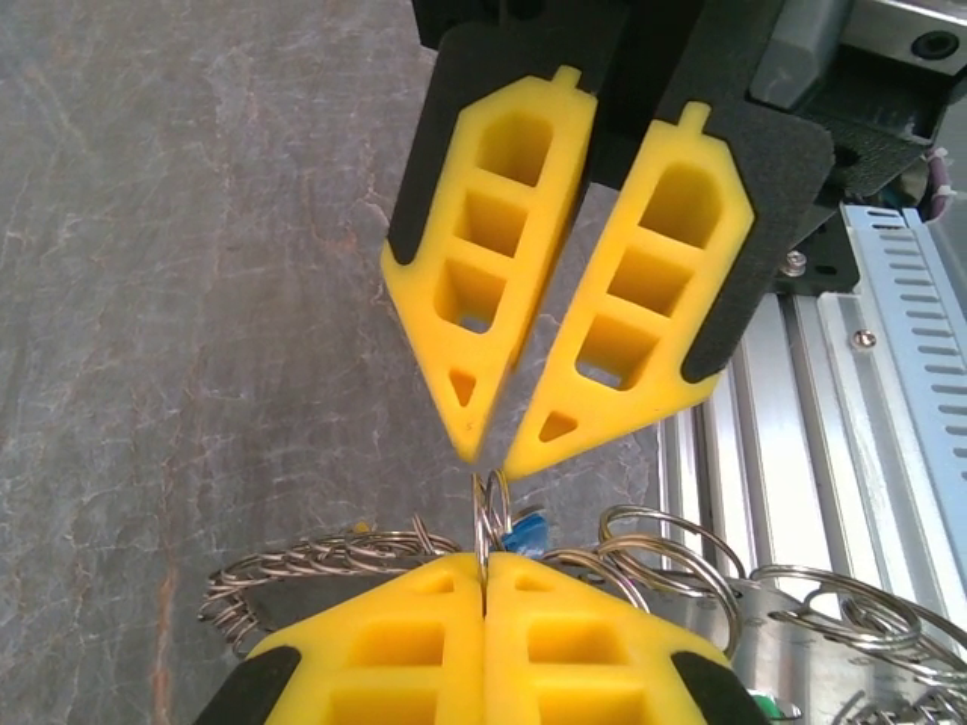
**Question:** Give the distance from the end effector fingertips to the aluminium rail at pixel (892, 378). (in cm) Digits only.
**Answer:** 26.8

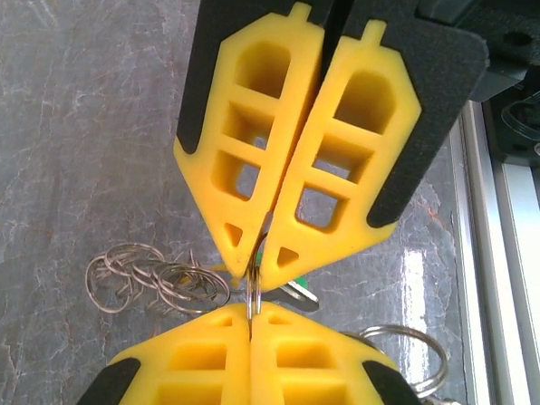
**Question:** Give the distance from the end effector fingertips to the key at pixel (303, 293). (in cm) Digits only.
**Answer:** 14.4

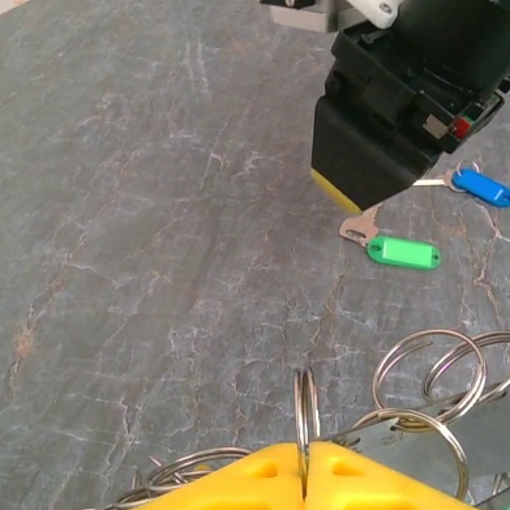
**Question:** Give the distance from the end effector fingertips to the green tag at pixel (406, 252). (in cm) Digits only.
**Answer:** 25.9

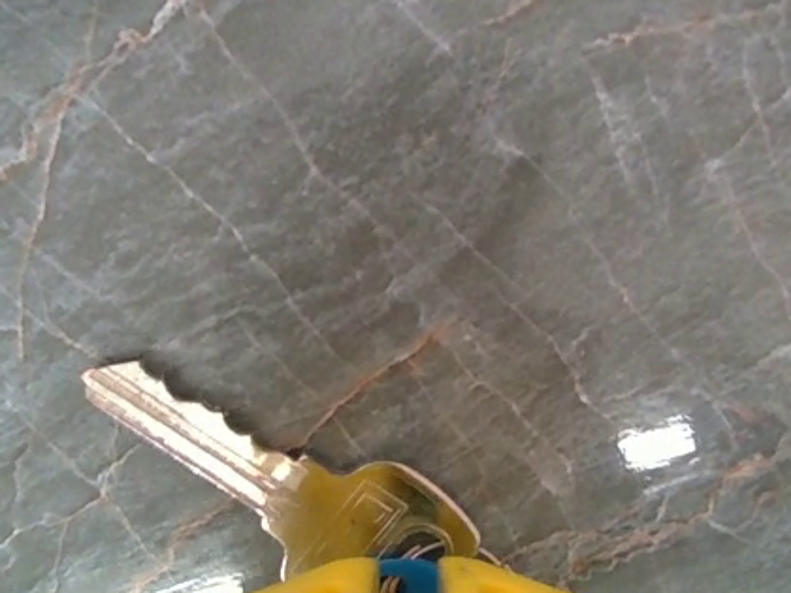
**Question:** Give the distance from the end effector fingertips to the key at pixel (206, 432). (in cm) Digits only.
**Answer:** 3.3

